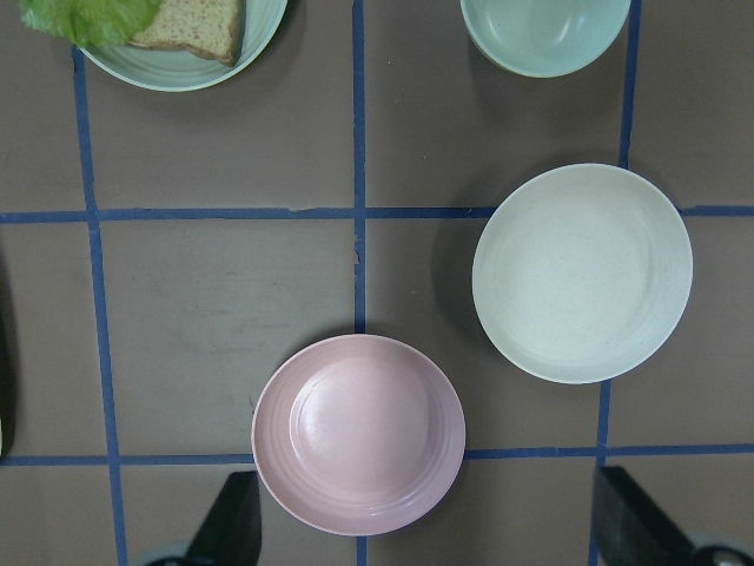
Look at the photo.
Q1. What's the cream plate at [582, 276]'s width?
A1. 199 millimetres

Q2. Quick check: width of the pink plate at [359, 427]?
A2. 200 millimetres

